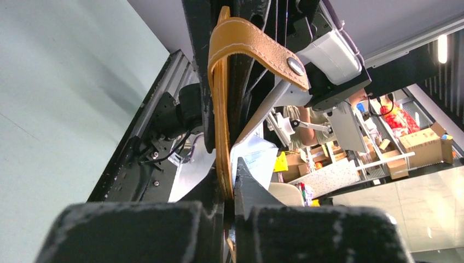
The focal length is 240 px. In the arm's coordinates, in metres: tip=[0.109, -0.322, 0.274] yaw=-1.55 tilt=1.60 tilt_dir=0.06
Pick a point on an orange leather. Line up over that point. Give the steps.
Orange leather: pixel (221, 109)
Going straight down, the gripper lands at: (21, 240)
Gap right in the picture ≈ -0.050 m (measured parallel to the ground, though from here the point appears right of the landing spot)
Gap up in the picture ≈ -0.015 m (measured parallel to the ground, though from here the point appears above the landing spot)
Picture right, in the arm's axes = (cos(yaw), sin(yaw)) = (cos(-1.55), sin(-1.55)) = (0.021, -1.000)
Picture up, in the arm's axes = (-sin(yaw), cos(yaw)) = (1.000, 0.021)
Move = gap right × picture right + gap up × picture up = -0.050 × (0.021, -1.000) + (-0.015) × (1.000, 0.021) = (-0.016, 0.050) m
Target = tip + move = (0.109, -0.322) + (-0.016, 0.050) = (0.093, -0.272) m
Distance to move = √((-0.016)² + 0.050²) = 0.052 m
Lined up already (within 0.02 m)? 0.052 ≥ 0.02, so no
